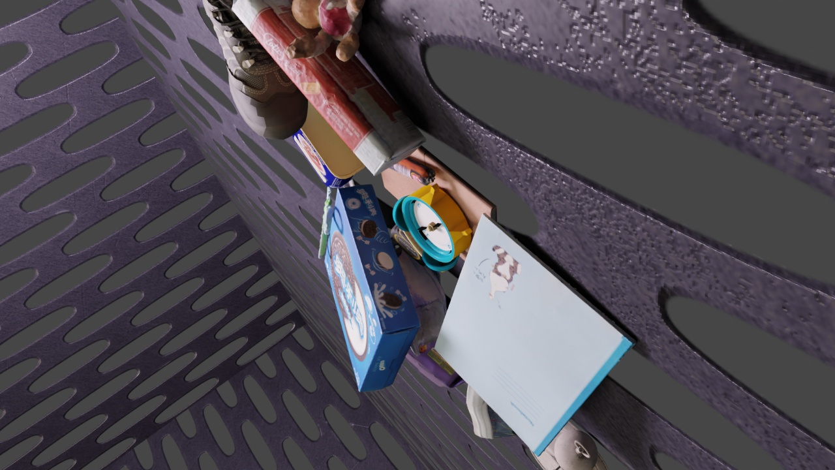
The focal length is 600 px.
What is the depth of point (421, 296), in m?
0.856
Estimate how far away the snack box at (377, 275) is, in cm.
86.5
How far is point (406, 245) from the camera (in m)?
0.770
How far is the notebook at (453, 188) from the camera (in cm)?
68.0
